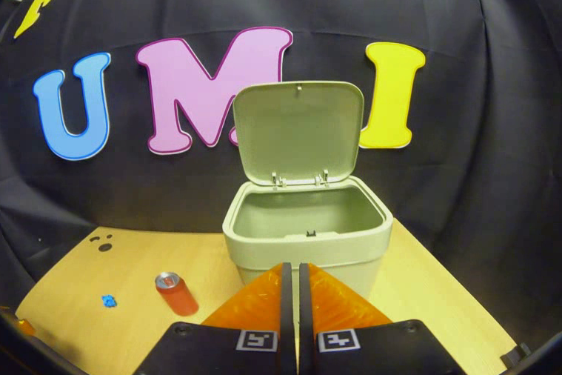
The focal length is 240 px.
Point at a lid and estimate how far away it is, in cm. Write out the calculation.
Position in the image: (297, 118)
Edges: (236, 134), (359, 131)
Size in pixels = √((359 - 236)² + (134 - 131)²) = 123 px
True size ≈ 19.3 cm
Depth = focal length · true size / size in pixels = 240 · 19.3 / 123 = 37.7 cm
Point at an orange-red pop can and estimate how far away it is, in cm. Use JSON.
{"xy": [172, 286], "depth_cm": 33.8}
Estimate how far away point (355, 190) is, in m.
0.38
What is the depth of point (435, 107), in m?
0.53
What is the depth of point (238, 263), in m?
0.24
